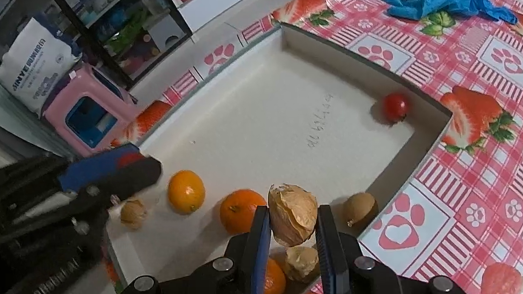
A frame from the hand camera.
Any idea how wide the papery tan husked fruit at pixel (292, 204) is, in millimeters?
It measures about 20 mm.

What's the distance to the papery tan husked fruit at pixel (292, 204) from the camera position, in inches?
That's 4.3 in.

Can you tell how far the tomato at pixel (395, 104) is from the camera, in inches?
Approximately 8.0 in.

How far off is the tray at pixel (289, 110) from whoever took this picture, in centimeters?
Approximately 24.9 cm.

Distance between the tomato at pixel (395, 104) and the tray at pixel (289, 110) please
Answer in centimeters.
Roughly 10.0 cm in a straight line.

